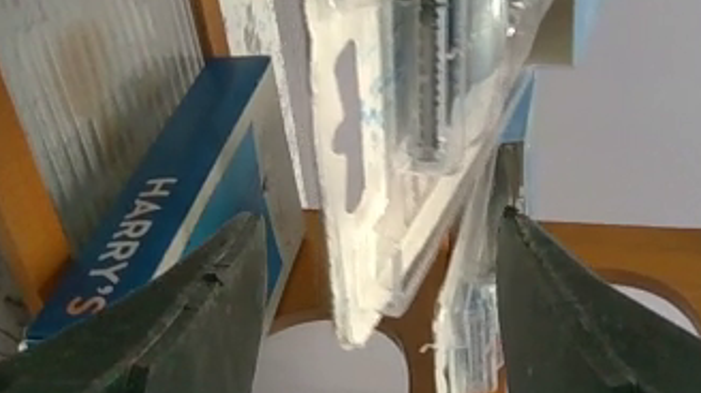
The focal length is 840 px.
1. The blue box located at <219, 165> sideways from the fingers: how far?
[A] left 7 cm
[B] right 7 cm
A
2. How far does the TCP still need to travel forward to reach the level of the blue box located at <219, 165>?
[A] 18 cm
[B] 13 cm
B
